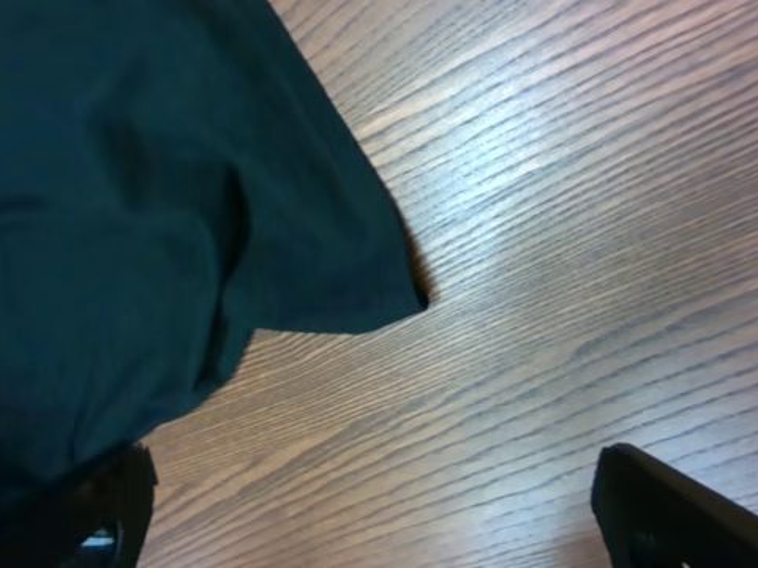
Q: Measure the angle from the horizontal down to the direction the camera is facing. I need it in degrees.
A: around 68 deg
